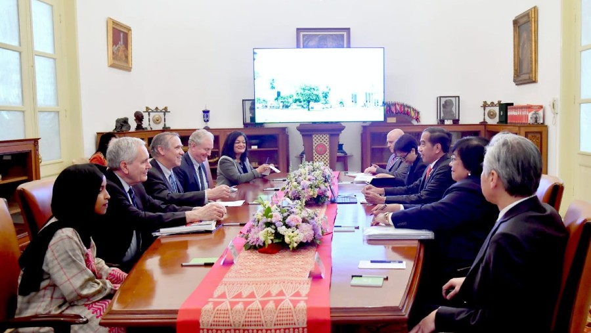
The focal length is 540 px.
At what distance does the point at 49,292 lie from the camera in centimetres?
217

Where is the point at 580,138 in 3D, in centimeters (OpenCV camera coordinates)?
(312, -31, 591)

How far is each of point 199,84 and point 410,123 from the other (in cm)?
354

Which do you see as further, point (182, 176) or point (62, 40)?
point (62, 40)

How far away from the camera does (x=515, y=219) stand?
185 cm

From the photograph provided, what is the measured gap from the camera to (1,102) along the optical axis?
510 centimetres

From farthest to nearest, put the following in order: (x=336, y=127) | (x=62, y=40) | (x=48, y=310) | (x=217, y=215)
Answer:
1. (x=336, y=127)
2. (x=62, y=40)
3. (x=217, y=215)
4. (x=48, y=310)

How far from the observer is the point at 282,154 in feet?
28.9

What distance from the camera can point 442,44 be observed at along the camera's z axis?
880 centimetres

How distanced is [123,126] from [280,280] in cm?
564

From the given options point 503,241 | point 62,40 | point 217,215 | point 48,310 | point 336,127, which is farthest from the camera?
point 336,127

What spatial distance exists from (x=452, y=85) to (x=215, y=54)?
392 cm

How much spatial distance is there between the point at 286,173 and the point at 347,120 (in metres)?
2.68

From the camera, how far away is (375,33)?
8.88 meters

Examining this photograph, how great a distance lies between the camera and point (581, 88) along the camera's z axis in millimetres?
5840

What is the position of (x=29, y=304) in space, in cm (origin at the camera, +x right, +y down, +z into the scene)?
(-107, 55, 217)

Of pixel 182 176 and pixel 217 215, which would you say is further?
pixel 182 176

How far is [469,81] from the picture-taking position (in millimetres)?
8766

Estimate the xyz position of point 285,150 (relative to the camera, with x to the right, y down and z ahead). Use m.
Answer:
(-0.17, -0.27, 8.84)

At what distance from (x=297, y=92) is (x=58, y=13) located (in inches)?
141

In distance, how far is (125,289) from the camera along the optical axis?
203 cm

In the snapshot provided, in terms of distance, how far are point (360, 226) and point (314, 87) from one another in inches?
223
